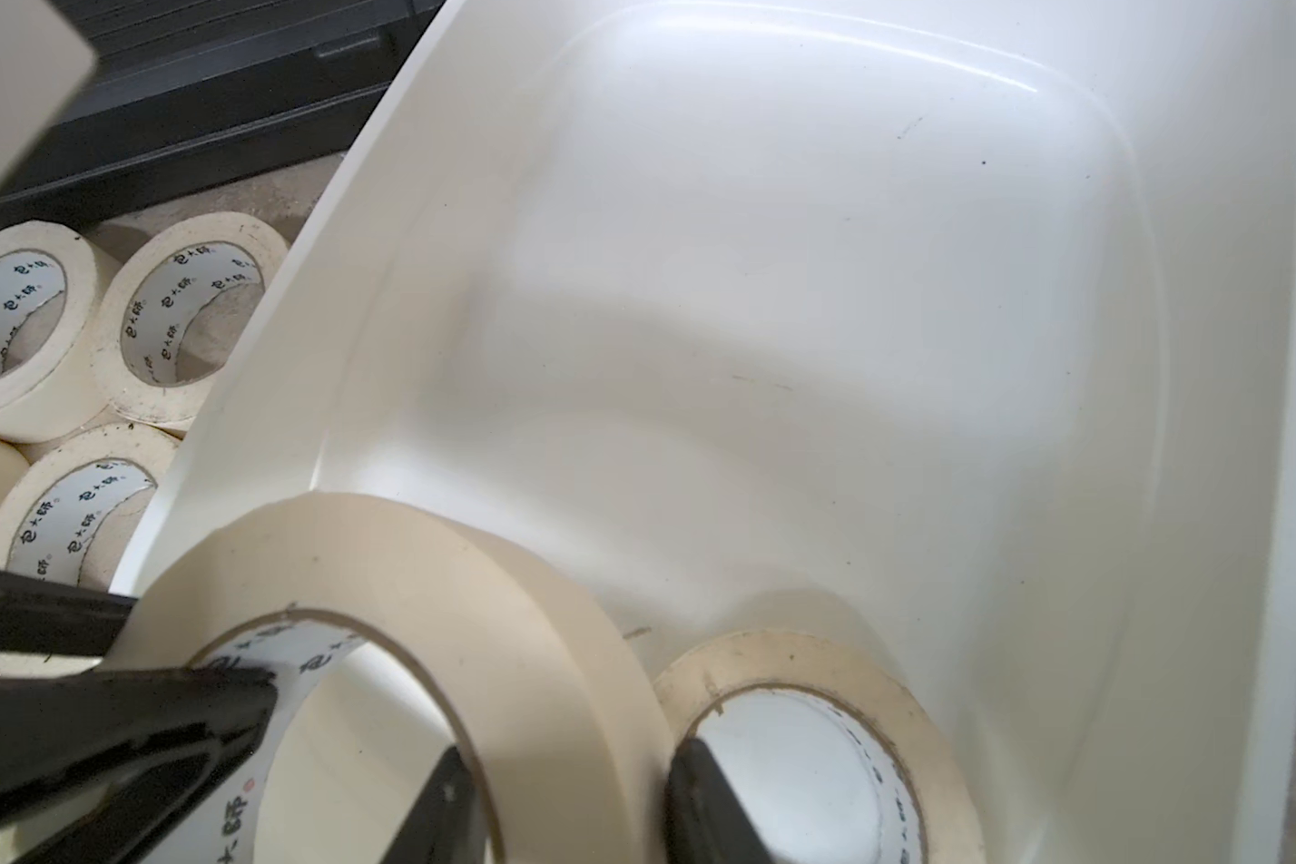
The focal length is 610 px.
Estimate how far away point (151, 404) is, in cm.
30.0
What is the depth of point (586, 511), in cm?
28.3
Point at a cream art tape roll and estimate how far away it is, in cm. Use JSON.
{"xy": [208, 257], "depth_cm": 33.9}
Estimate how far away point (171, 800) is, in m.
0.10
